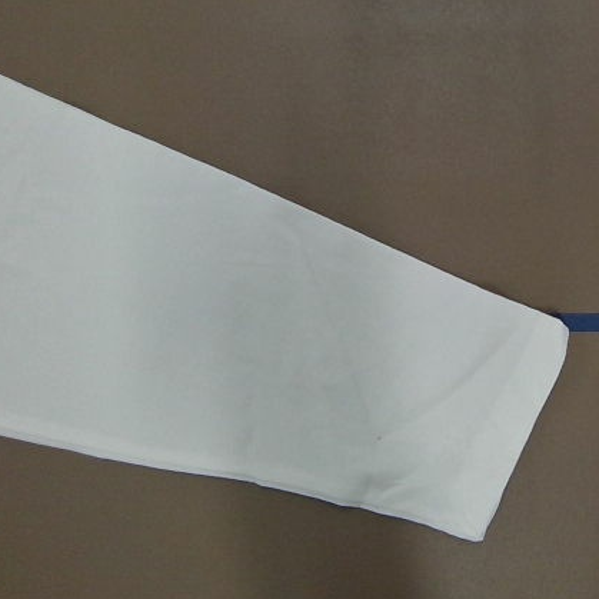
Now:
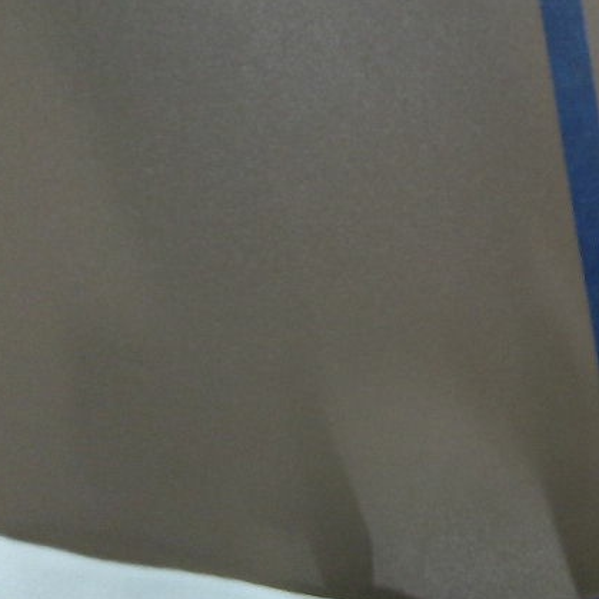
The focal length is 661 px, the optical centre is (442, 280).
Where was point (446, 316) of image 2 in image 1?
[524, 113]
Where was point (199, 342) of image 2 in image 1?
[411, 107]
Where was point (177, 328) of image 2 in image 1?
[403, 100]
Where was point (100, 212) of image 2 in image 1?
[379, 44]
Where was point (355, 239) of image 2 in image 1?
[488, 72]
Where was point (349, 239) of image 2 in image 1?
[485, 71]
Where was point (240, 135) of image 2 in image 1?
[445, 18]
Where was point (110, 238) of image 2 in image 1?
[382, 55]
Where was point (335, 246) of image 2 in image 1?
[478, 73]
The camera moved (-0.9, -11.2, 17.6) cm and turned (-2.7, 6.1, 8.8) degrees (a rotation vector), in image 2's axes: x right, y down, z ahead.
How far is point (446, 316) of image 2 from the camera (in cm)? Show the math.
In image 1: (524, 113)
Lens distortion: small
Without the rotation = (524, 113) rotated by (2.7, -6.1, -8.8) degrees = (425, 75)
Disparity in y = 75 - 316 = -241 px
Pixels from centre = 75 - 280 = -205 px
Depth = (focal length * move down - pixels from centre * move ahead) / disparity = (661 * (-11.2) - (-205) * 17.6) / (-241) = (-7403.2 - (-3608)) / (-241) = -3795.2 / (-241) = 15.7 cm
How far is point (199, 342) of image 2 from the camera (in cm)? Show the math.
In image 1: (411, 107)
Lens distortion: small
Without the rotation = (411, 107) rotated by (2.7, -6.1, -8.8) degrees = (310, 83)
Disparity in y = 83 - 342 = -259 px
Pixels from centre = 83 - 280 = -197 px
Depth = (focal length * move down - pixels from centre * move ahead) / disparity = (661 * (-11.2) - (-197) * 17.6) / (-259) = (-7403.2 - (-3467.2)) / (-259) = -3936 / (-259) = 15.2 cm
